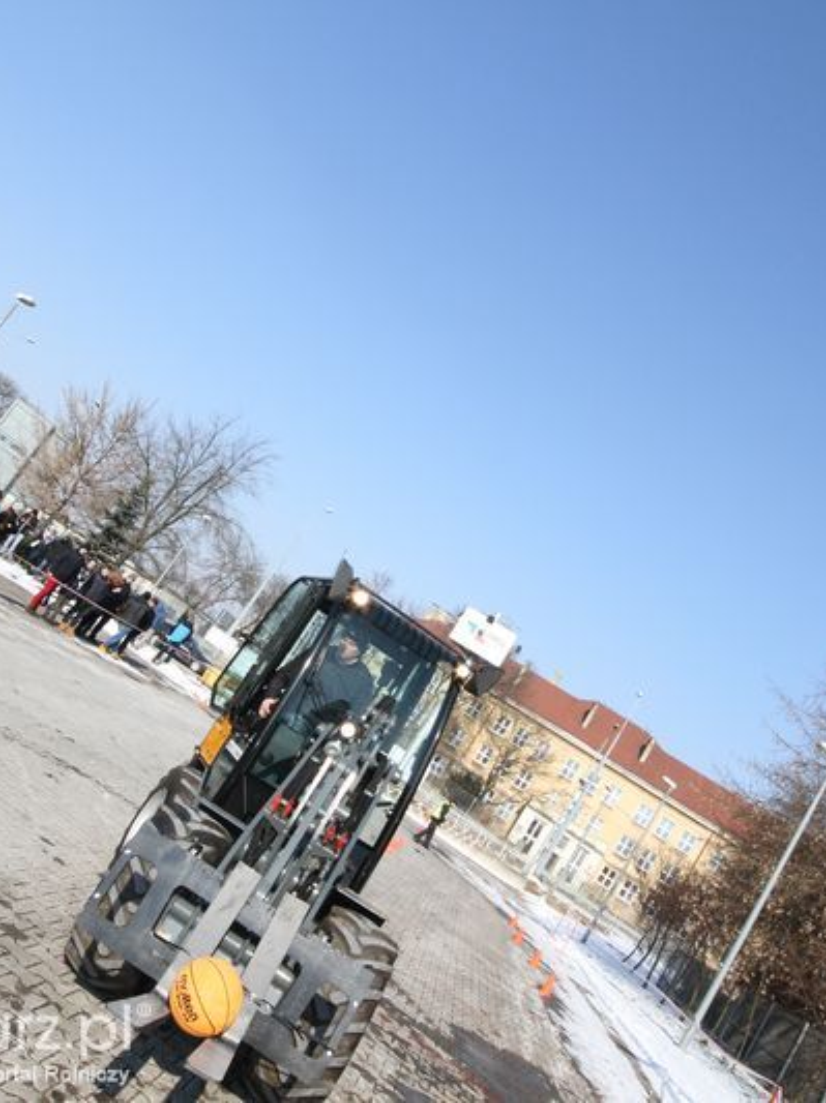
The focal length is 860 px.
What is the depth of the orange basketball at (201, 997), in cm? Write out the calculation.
Edges: (207, 955), (207, 1039)
Physical size: about 31.5 cm
Apparent size = 1039 - 955 = 84 px
Distance from the camera = focal length * physical size / apparent size = 860 * 31.5 / 84 = 322.5 cm
